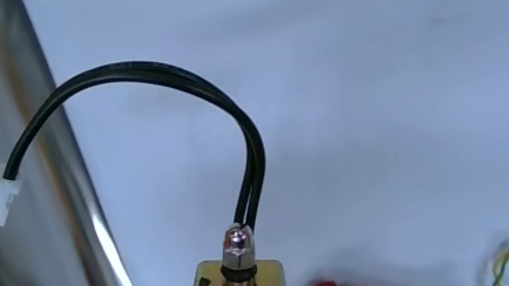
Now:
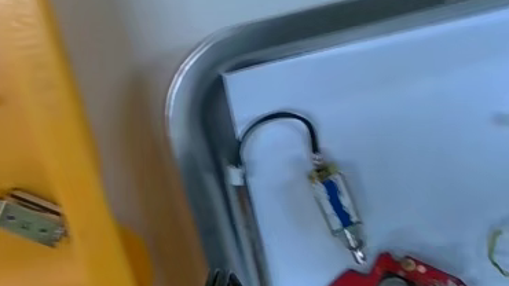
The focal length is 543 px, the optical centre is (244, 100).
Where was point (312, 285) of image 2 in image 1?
out of view
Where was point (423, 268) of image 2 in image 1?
out of view
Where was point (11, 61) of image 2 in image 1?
out of view
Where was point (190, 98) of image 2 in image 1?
out of view
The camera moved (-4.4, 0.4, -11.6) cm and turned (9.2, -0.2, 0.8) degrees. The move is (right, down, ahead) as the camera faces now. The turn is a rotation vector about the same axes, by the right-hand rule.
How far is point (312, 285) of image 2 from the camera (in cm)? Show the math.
Match in image 1: out of view, so can't triangulate
Depth: about 27.2 cm
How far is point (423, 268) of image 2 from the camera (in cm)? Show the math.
Match in image 1: out of view, so can't triangulate
Depth: about 26.6 cm
